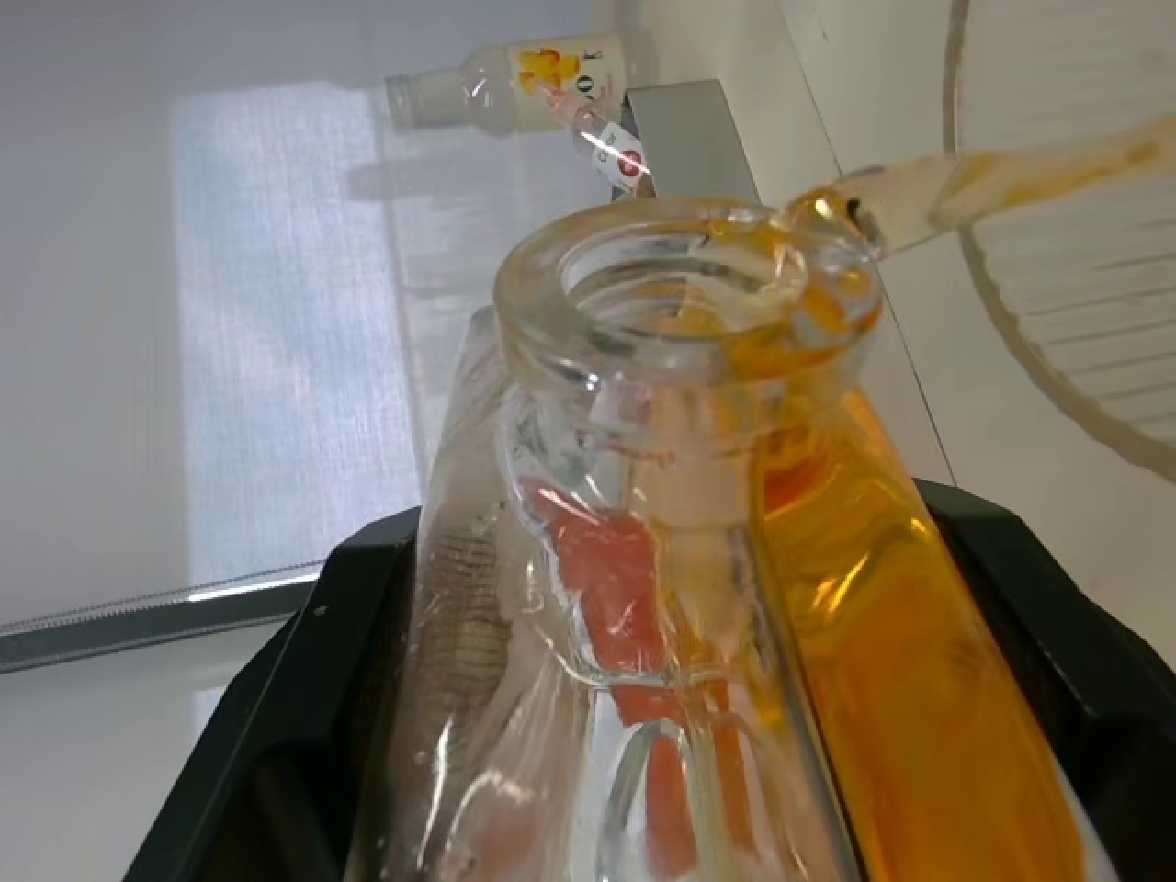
For the white cap seen at [427, 100], the width is 4 cm.
